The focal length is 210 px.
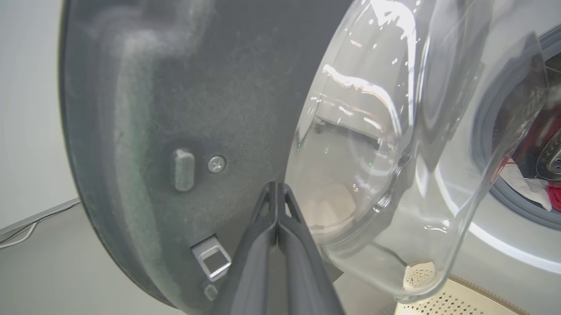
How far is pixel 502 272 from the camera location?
40.5cm

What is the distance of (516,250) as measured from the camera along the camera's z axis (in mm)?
381

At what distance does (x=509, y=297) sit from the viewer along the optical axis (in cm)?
39.3
